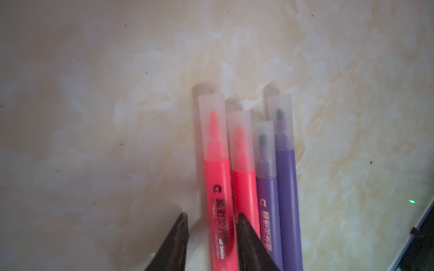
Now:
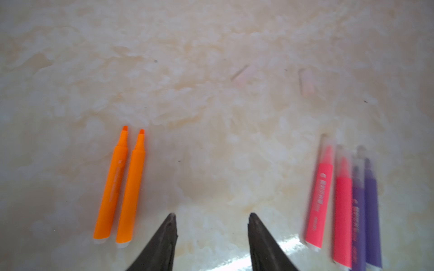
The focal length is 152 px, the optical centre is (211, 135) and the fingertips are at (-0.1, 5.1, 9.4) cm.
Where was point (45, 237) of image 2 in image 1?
out of view
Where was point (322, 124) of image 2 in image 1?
[189, 63]
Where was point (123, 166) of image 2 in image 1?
out of view
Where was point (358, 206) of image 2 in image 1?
[267, 209]
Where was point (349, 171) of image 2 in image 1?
[249, 156]
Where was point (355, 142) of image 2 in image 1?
[259, 81]
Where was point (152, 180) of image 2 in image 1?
out of view
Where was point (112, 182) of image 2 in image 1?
out of view
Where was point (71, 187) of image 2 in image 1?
out of view
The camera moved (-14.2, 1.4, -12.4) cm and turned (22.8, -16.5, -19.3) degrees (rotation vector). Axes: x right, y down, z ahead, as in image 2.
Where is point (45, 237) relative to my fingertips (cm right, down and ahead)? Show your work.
In image 1: out of view, so can't triangulate
Depth ≈ 16.8 cm
Right of the camera ≈ -18.3 cm
Down from the camera ≈ 10.6 cm
Offset = (right, down, depth) − fingertips = (-18.3, 10.6, 16.8) − (-0.1, 5.1, 9.4) = (-18.2, 5.5, 7.4) cm
Between the fingers? no
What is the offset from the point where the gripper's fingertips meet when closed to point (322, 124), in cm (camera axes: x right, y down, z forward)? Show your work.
In image 1: (189, 63)
Lens distortion: small
With the camera's turn undone = (189, 63) rotated by (-22.8, 16.5, 19.3) degrees = (246, 131)
Disparity in x = 246 − 322 = -76 px
Pixels from centre = 246 − 211 = 35 px
Depth = (focal length × move right − pixels from centre × move ahead) / disparity = (152 × (-14.2) − 35 × (-12.4)) / (-76) = (-2158.4 − (-434)) / (-76) = -1724.4 / (-76) = 22.7 cm
Right of the camera = (x − centre x) × depth / focal length = (322 − 211) × 22.7 / 152 = 16.6 cm
Down from the camera = (y − centre y) × depth / focal length = (124 − 135) × 22.7 / 152 = -1.6 cm
Offset = (right, down, depth) − fingertips = (16.6, -1.6, 22.7) − (-0.1, 5.1, 9.4) = (16.7, -6.7, 13.3) cm
Between the fingers? no
